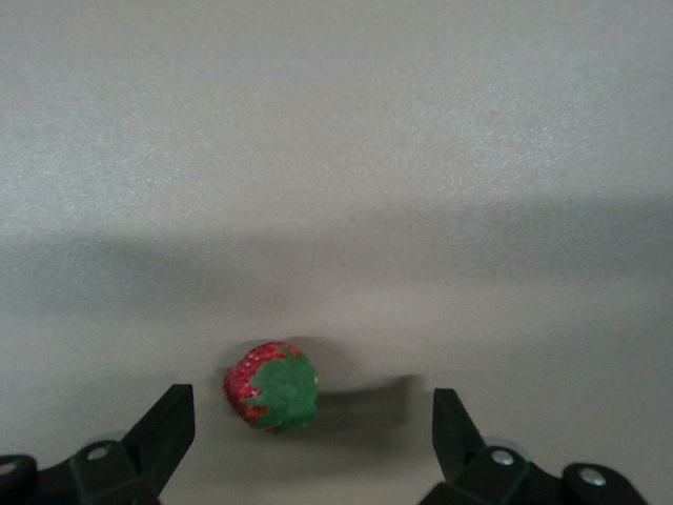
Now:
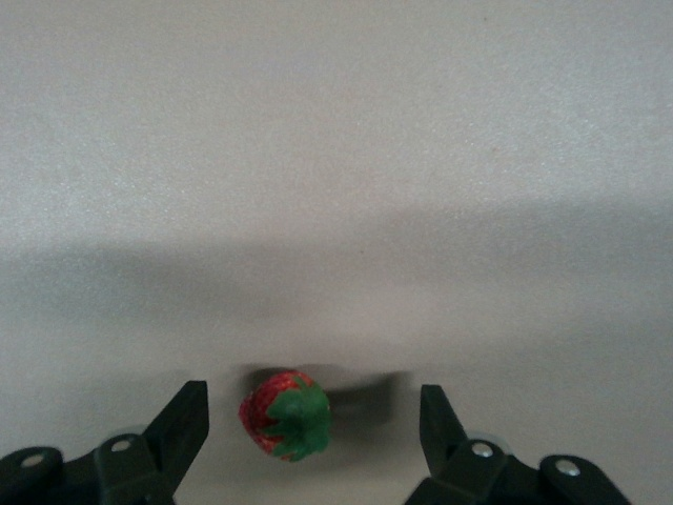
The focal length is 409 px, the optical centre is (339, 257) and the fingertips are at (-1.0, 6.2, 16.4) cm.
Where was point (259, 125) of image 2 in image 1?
[257, 117]
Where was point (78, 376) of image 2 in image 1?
[65, 369]
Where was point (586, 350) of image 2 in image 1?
[591, 347]
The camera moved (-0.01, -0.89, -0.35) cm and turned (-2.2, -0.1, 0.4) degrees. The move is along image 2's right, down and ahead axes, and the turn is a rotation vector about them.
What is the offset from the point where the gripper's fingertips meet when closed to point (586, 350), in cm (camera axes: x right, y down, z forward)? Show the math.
In image 1: (591, 347)
Lens distortion: small
Corrected for the turn = (591, 347) rotated by (2.2, 0.1, -0.4) degrees = (591, 329)
Shift in y = 329 − 350 = -21 px
Pixels from centre = 329 − 257 = 72 px
Depth = (focal length × move down − pixels from centre × move ahead) ÷ shift = (409 × (-0.89) − 72 × (-0.35)) ÷ (-21) = (-364.01 − (-25.2)) ÷ (-21) = -338.81 ÷ (-21) = 16.1 cm
Right of the camera = (x − centre x) × depth ÷ focal length = (586 − 339) × 16.1 ÷ 409 = 9.7 cm
Down from the camera = (y − centre y) × depth ÷ focal length = (350 − 257) × 16.1 ÷ 409 = 3.7 cm
From the fingertips = (right, down, depth) − fingertips = (9.7, 3.7, 16.1) − (-1.0, 6.2, 16.4) = (10.7, -2.5, -0.3) cm
Between the fingers? no
